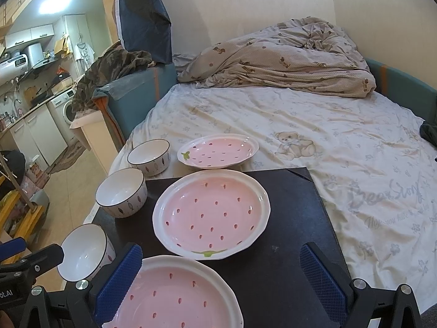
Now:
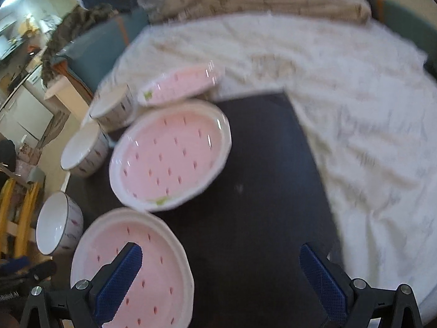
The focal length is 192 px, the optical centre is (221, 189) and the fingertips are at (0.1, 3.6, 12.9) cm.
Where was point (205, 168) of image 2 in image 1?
[246, 230]
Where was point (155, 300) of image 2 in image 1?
out of view
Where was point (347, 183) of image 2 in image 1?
[358, 243]
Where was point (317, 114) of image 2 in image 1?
[334, 189]
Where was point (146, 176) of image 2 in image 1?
[188, 230]
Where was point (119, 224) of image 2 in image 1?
[162, 268]
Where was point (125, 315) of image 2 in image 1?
out of view
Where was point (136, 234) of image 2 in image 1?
[179, 280]
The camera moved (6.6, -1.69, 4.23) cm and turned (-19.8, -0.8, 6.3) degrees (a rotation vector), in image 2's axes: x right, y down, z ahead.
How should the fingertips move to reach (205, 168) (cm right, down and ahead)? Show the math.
Same point in image 1: (246, 230)
Lens distortion: small
Corrected for the turn = (246, 230) rotated by (19.8, 0.8, -6.3) degrees = (249, 160)
Shift in x = 249 - 205 = 44 px
Pixels from centre = 249 - 221 = 28 px
Depth = (focal length · move right - pixels from centre · move ahead) / shift = (192 · 6.6 - 28 · 4.23) / 44 = (1267.2 - 118.44) / 44 = 1148.76 / 44 = 26.1 cm
Right of the camera = (x - centre x) · depth / focal length = (205 - 221) · 26.1 / 192 = -2.2 cm
Down from the camera = (y - centre y) · depth / focal length = (168 - 189) · 26.1 / 192 = -2.9 cm
Offset = (right, down, depth) - fingertips = (-2.2, -2.9, 26.1) - (0.1, 3.6, 12.9) = (-2.3, -6.5, 13.2) cm
Between the fingers? no
